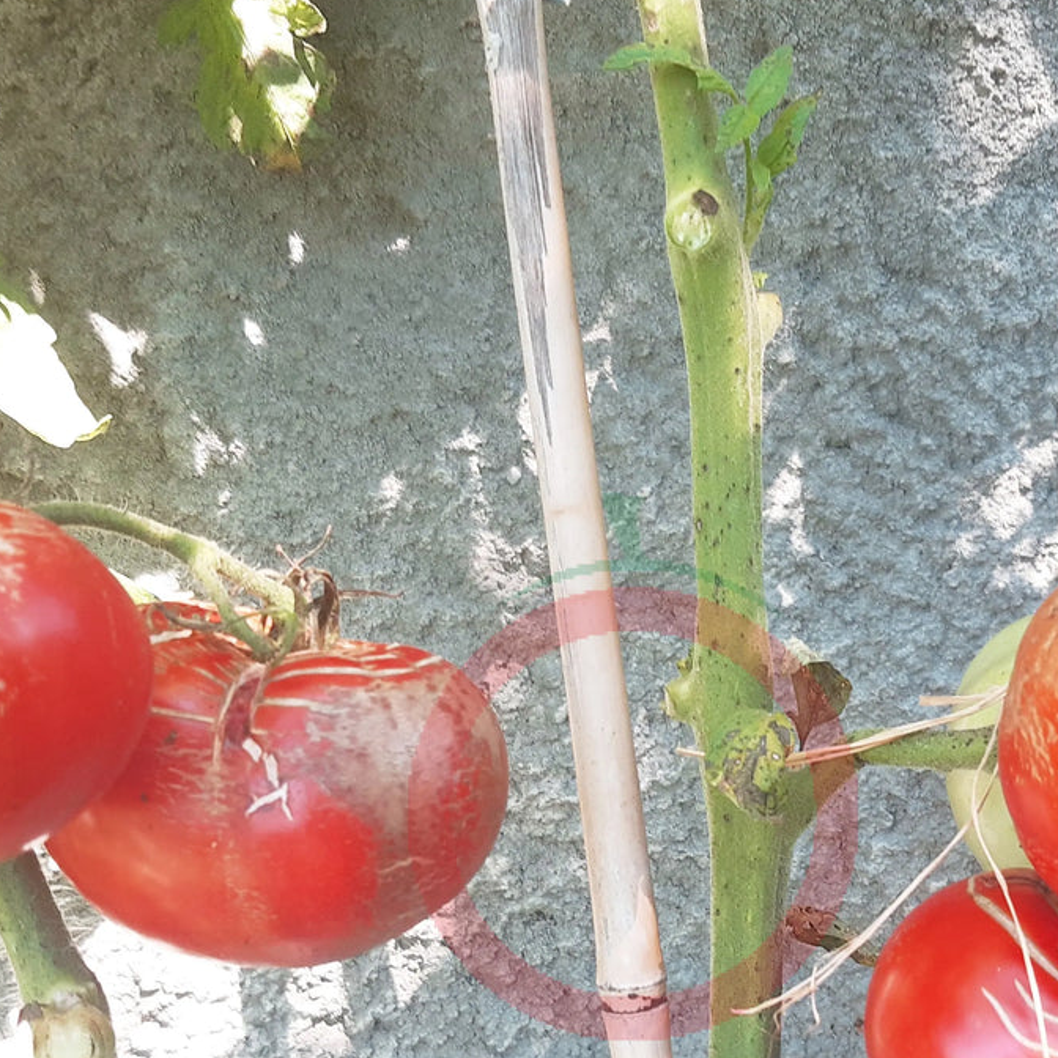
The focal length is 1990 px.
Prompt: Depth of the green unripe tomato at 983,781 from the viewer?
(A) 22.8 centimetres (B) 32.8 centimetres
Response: (B) 32.8 centimetres

